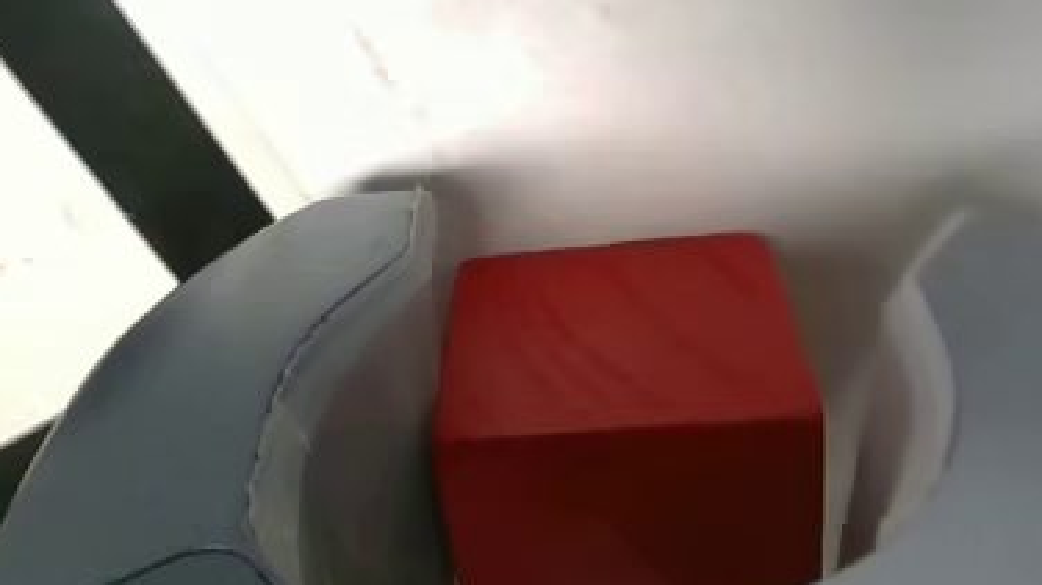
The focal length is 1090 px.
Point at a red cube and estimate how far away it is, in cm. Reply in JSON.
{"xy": [627, 428], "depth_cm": 11.0}
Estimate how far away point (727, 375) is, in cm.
11.4
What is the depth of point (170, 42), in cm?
13.6
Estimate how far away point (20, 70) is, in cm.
14.0
